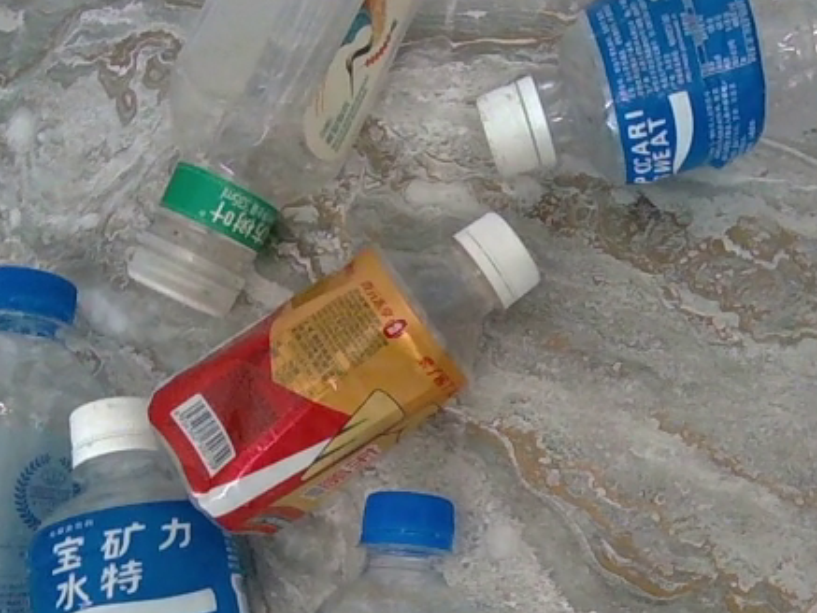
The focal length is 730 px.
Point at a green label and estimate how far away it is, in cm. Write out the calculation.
Location: (197, 193)
Endpoints: (209, 229), (231, 183)
Apparent size = √((231 − 209)² + (229 − 183)²) = 51 px
True size ≈ 1.8 cm
Distance = focal length × true size / apparent size = 730 × 1.8 / 51 = 25.8 cm
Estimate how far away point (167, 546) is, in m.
0.22
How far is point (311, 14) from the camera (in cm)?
25.5
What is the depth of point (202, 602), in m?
0.23
